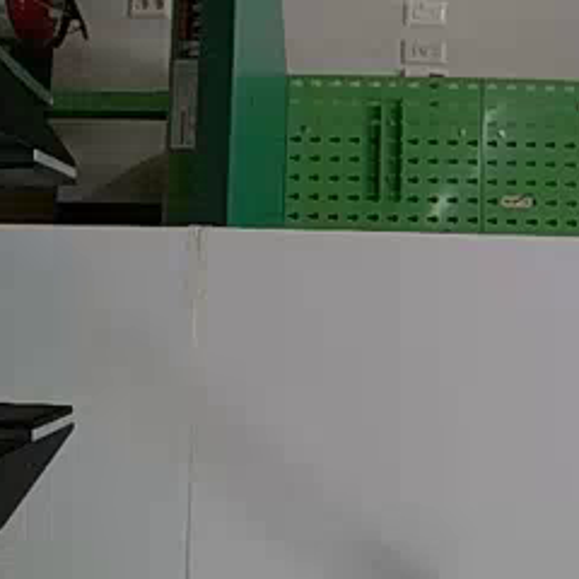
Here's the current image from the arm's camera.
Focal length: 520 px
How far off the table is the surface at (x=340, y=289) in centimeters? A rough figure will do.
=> 0cm
